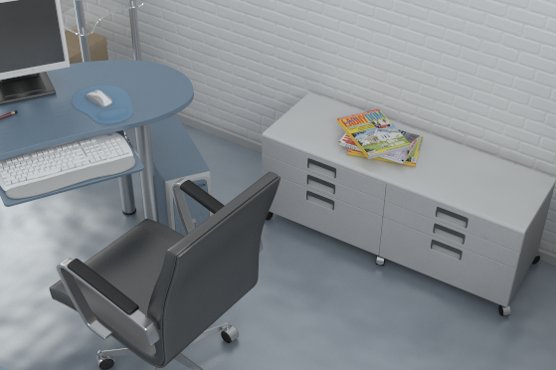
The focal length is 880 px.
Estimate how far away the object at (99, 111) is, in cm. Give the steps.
Opposite edges: (73, 104), (132, 104)
Actual size ≈ 23.1 cm
Size in the image = 132 - 73 = 59 px
Depth = focal length * actual size / size in the image = 880 * 23.1 / 59 = 344.5 cm
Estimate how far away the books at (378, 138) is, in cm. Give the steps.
Opposite edges: (354, 114), (401, 160)
Actual size ≈ 28.9 cm
Size in the image = sqrt((401 - 354)^2 + (160 - 114)^2) = 66 px
Depth = focal length * actual size / size in the image = 880 * 28.9 / 66 = 385.3 cm
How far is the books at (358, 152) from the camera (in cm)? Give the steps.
Opposite edges: (341, 137), (419, 151)
Actual size ≈ 34.6 cm
Size in the image = sqrt((419 - 341)^2 + (151 - 137)^2) = 79 px
Depth = focal length * actual size / size in the image = 880 * 34.6 / 79 = 385.4 cm
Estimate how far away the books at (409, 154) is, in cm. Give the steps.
Opposite edges: (348, 143), (418, 156)
Actual size ≈ 30.9 cm
Size in the image = sqrt((418 - 348)^2 + (156 - 143)^2) = 71 px
Depth = focal length * actual size / size in the image = 880 * 30.9 / 71 = 383.0 cm
